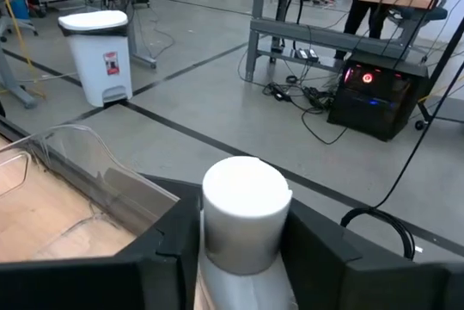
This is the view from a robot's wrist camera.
For pointing at the white cap near [246, 198], the required shift in the wrist image is up.
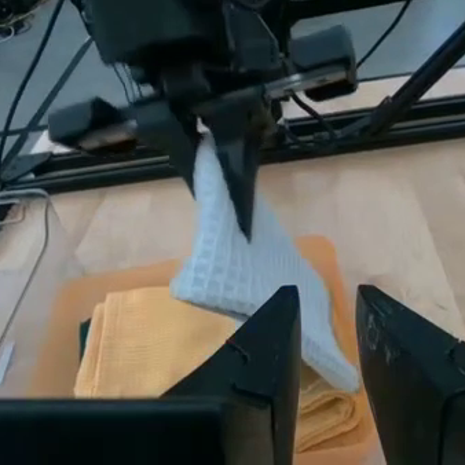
For pointing at the folded orange cloth near [143, 341], the required shift in the wrist image is down.
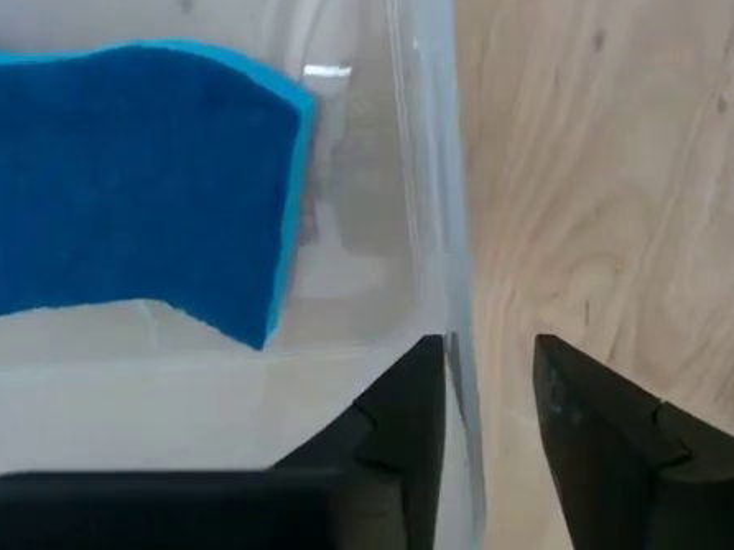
For pointing at the blue sponge near [101, 188], the required shift in the wrist image is up.
